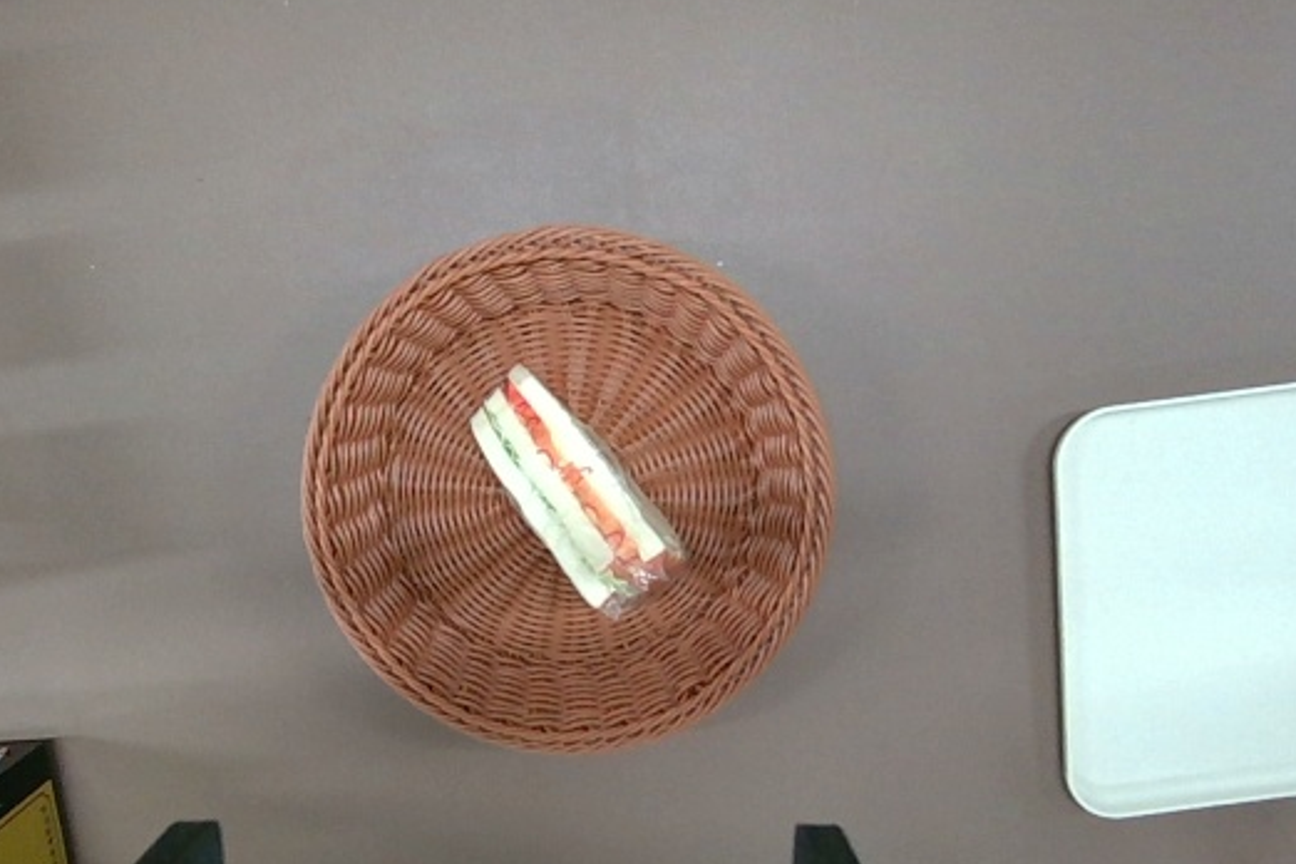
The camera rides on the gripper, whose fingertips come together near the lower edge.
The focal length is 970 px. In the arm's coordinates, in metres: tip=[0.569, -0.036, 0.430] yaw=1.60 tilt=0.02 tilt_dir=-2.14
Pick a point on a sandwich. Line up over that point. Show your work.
Sandwich: at (574, 492)
Spot straight below the gripper: (567, 536)
Gap right in the image ~ 0.004 m
Gap up in the image ~ 0.020 m
Image right, in the arm's axes = (cos(yaw), sin(yaw)) = (cos(1.60), sin(1.60)) = (-0.029, 1.000)
Image up, in the arm's axes = (-sin(yaw), cos(yaw)) = (-1.000, -0.029)
Move = gap right * image right + gap up * image up = 0.004 * (-0.029, 1.000) + 0.020 * (-1.000, -0.029) = (-0.020, 0.003) m
Goal = tip + move = (0.569, -0.036) + (-0.020, 0.003) = (0.549, -0.033) m
Distance to move = sqrt((-0.020)**2 + 0.003**2) = 0.02022 m
Lined up already (within 0.02 m)? 0.02022 >= 0.02, so no
